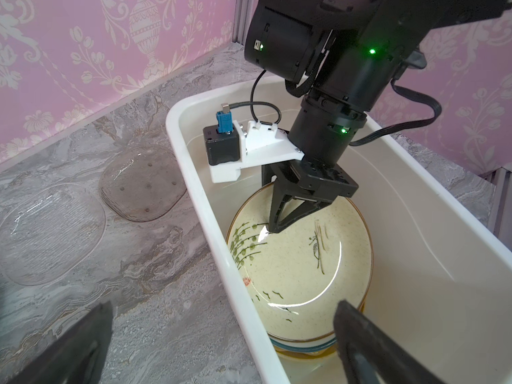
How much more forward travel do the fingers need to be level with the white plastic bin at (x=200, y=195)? 4.5 in
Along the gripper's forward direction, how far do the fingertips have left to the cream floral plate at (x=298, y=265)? 5.8 in
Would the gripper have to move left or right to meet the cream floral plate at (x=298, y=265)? right
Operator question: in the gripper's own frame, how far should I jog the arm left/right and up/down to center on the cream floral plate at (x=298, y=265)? 3.7 in right, then 4.9 in down
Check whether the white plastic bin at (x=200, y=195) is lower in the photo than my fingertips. no
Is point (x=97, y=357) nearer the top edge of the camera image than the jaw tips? no
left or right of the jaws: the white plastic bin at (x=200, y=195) left
